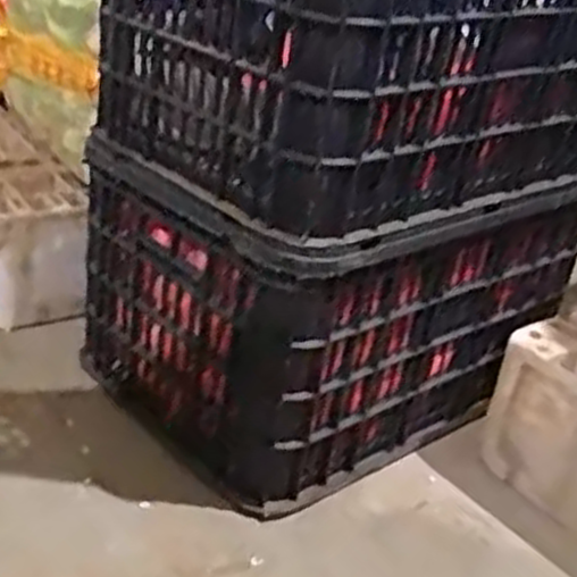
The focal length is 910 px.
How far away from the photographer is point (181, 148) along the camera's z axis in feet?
2.67

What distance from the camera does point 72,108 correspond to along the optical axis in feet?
3.44

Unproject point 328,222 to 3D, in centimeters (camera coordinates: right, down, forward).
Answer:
(3.1, -5.3, 72.6)

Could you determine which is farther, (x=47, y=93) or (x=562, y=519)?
(x=47, y=93)

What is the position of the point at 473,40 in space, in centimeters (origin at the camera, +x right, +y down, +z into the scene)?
(14.8, -20.1, 74.3)

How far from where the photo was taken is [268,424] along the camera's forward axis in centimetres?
80.1

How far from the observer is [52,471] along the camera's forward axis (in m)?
0.85

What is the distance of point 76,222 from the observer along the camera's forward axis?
1.03 metres

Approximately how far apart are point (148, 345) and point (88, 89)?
0.32 m

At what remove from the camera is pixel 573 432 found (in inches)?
33.88

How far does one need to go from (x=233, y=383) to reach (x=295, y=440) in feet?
0.24

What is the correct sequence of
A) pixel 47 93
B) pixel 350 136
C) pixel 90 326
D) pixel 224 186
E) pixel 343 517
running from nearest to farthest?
pixel 350 136 < pixel 224 186 < pixel 343 517 < pixel 90 326 < pixel 47 93

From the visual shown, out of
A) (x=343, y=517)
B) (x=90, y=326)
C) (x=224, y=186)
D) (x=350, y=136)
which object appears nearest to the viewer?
(x=350, y=136)

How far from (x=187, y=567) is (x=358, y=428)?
0.713 ft

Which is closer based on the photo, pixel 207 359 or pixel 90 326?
pixel 207 359

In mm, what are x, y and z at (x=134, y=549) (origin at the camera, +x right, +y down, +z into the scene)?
(-132, 223, 774)

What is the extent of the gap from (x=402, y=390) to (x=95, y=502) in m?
0.32

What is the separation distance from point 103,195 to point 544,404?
469mm

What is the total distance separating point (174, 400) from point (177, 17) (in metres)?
0.37

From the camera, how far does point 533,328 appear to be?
90.9 cm

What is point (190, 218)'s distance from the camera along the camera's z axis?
80.0cm

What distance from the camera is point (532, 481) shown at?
90.4 cm

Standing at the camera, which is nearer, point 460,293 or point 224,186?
point 224,186
